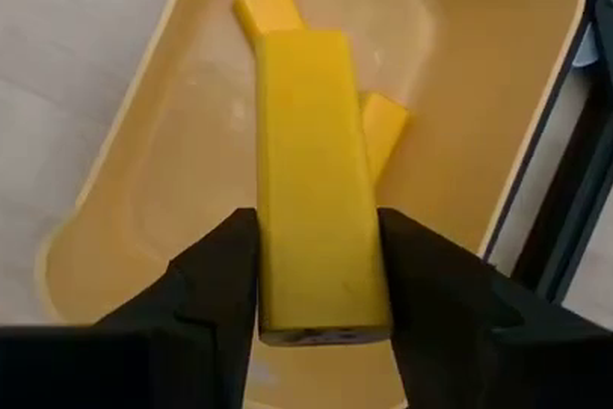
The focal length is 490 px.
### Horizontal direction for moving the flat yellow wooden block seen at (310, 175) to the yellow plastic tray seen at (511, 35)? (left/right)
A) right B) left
A) right

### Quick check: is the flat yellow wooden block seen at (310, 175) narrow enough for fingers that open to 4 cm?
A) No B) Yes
B) Yes

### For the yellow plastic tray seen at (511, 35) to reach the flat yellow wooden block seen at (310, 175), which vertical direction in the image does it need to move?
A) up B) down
B) down

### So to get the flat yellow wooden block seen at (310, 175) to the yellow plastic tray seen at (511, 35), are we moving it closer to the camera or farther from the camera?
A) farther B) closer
A) farther

